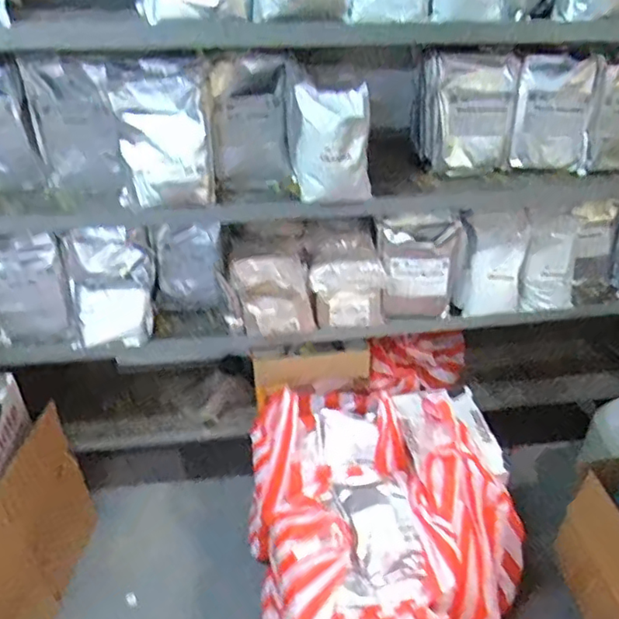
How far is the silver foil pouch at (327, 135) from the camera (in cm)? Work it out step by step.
Edges: (330, 89), (333, 202)
True size ≈ 23.7 cm
Apparent size = √((333 − 330)² + (202 − 89)²) = 113 px
Focal length ≈ 580 px
Depth = focal length × true size ÷ apparent size = 580 × 23.7 ÷ 113 = 121.6 cm
